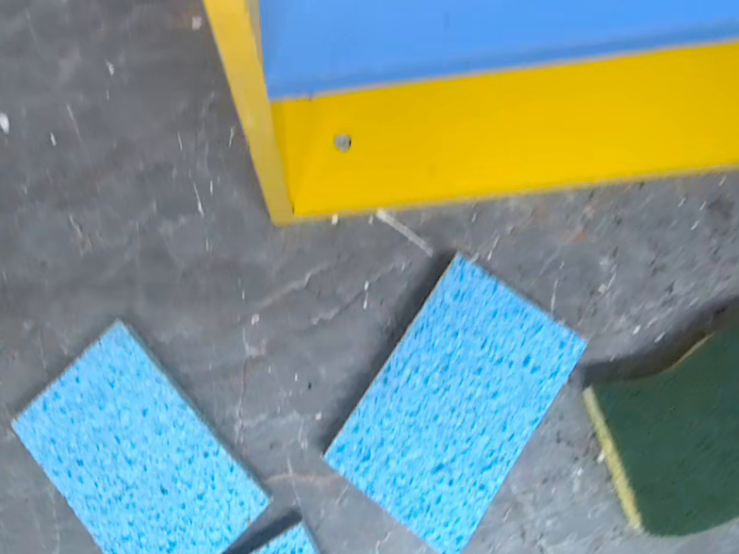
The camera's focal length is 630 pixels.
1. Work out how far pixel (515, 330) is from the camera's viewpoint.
The depth is 32.9 cm.
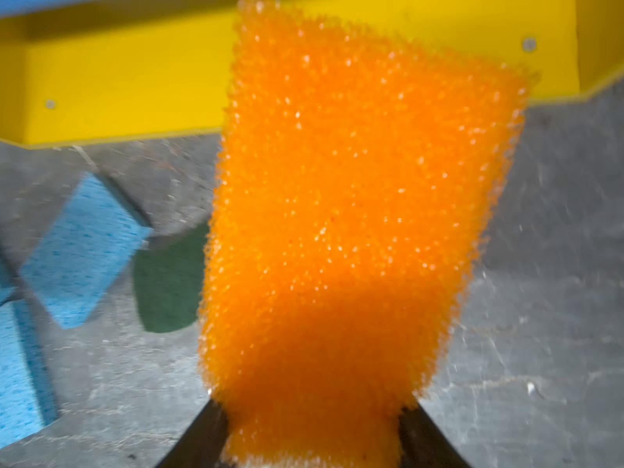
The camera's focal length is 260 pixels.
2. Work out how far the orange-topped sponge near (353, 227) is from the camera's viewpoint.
The depth is 6.1 cm.
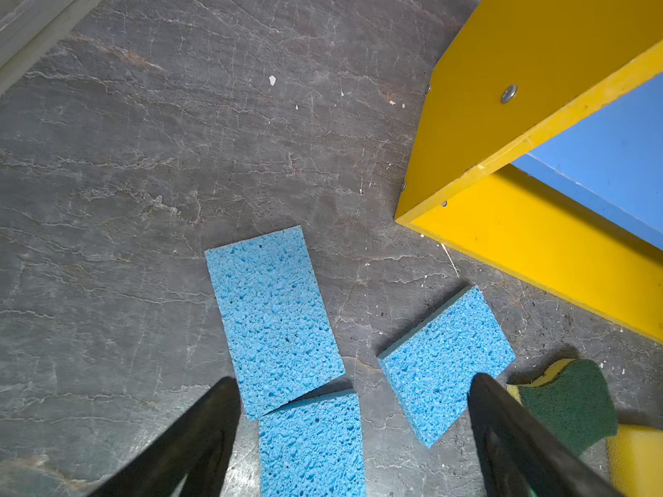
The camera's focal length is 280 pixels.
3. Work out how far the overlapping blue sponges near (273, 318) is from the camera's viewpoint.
The depth is 22.0 cm.
